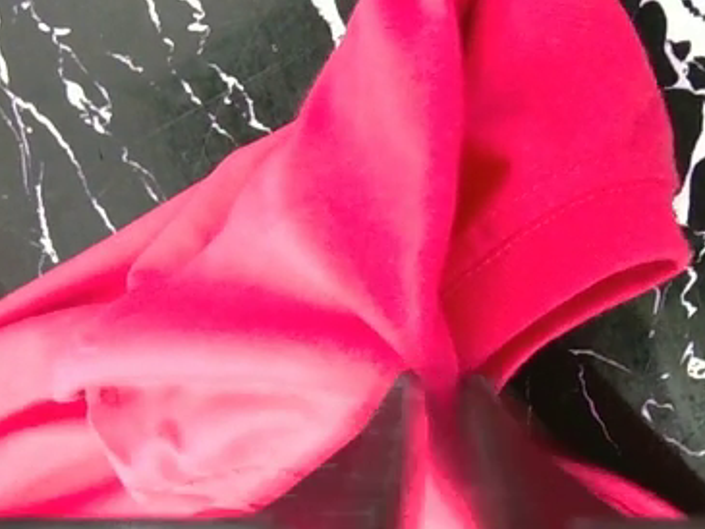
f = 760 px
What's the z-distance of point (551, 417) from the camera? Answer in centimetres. It's about 21.4 cm away.
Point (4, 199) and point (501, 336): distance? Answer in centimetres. About 20.4 cm apart.
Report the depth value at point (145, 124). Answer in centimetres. 24.9 cm.
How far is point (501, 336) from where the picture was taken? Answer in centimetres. 14.9 cm, roughly.
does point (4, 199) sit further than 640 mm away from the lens No.
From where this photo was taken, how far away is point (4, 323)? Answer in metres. Roughly 0.277 m.
